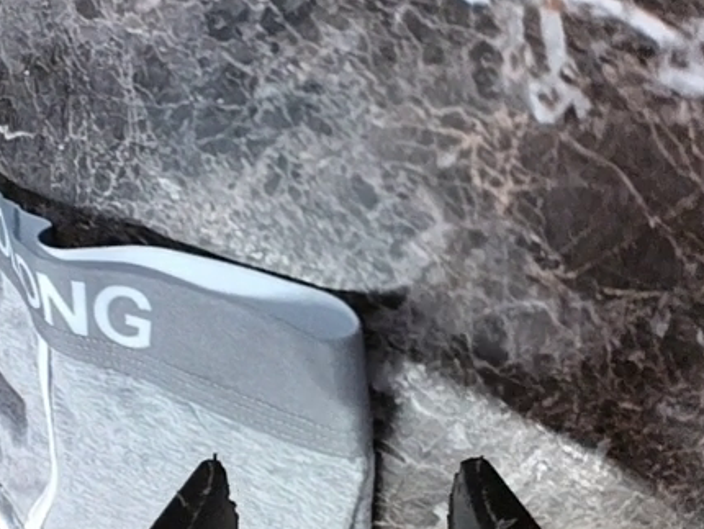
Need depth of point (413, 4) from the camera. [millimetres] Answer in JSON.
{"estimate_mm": 99}
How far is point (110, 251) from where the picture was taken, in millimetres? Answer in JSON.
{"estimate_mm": 143}
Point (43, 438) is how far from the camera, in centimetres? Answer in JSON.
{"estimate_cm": 18.9}
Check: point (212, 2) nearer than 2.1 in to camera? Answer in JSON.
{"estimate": false}
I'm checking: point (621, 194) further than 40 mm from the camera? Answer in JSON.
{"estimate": true}
